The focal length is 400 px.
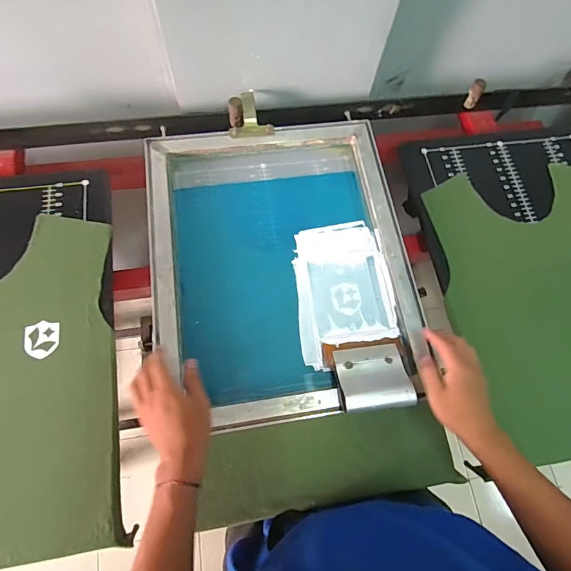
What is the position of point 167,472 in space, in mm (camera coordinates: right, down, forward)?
(-134, 213, 451)

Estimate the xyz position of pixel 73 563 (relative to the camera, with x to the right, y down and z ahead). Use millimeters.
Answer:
(-732, 959, 1369)

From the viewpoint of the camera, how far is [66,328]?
62.0 cm

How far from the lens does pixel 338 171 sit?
2.498ft

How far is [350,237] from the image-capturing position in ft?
2.30

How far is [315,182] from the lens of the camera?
2.467 feet

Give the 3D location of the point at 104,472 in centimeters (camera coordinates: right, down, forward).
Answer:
(-25.3, 26.1, 55.3)

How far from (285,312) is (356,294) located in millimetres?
124

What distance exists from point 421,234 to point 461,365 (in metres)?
0.31

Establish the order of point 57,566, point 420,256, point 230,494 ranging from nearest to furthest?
point 230,494 → point 420,256 → point 57,566

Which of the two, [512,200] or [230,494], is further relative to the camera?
[512,200]

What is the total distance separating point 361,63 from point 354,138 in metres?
0.14

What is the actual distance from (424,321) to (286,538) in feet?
1.21

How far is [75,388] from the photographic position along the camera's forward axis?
23.67 inches

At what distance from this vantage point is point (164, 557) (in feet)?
1.29

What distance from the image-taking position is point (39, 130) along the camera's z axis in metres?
0.75

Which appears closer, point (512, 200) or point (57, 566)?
point (512, 200)

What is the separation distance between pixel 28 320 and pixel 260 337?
37.6cm

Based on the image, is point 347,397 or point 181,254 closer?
point 347,397

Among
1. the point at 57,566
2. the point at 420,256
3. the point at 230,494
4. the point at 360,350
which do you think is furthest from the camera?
the point at 57,566

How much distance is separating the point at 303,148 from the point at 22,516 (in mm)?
736

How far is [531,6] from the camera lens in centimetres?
128.0

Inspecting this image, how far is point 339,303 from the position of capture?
2.165 ft
